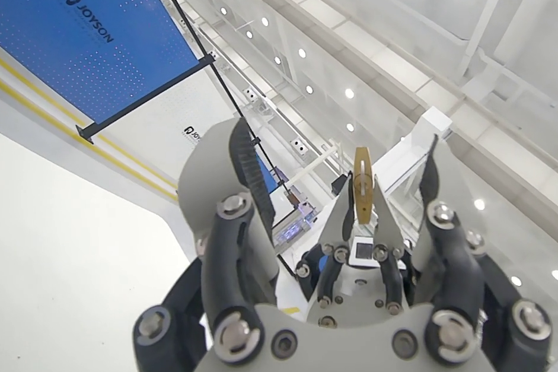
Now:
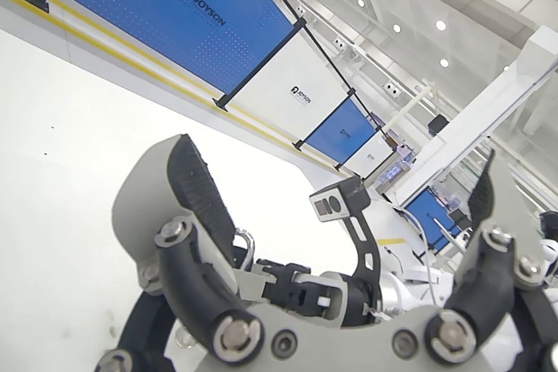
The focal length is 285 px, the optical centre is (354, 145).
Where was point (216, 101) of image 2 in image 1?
[79, 130]
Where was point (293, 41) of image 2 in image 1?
[195, 77]
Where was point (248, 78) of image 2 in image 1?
[129, 109]
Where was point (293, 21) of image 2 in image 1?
[199, 56]
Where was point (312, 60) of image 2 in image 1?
[216, 102]
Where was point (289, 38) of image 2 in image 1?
[190, 72]
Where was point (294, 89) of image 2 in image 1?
[188, 130]
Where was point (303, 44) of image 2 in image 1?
[207, 83]
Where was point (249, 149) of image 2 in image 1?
[86, 183]
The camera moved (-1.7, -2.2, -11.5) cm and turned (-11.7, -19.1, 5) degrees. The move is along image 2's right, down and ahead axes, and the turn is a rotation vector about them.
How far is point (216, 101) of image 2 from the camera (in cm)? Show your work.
Same point in image 1: (79, 130)
Lens distortion: too large to triangulate
Estimated depth ≈ 262.0 cm
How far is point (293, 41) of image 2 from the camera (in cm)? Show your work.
Same point in image 1: (195, 77)
Lens distortion: small
Corrected for the turn = (195, 77) rotated by (11.7, 19.1, -5) degrees = (290, 33)
Parallax in y = 33 - 41 = -8 px, too small to triangulate
Estimated depth ≈ 271.4 cm
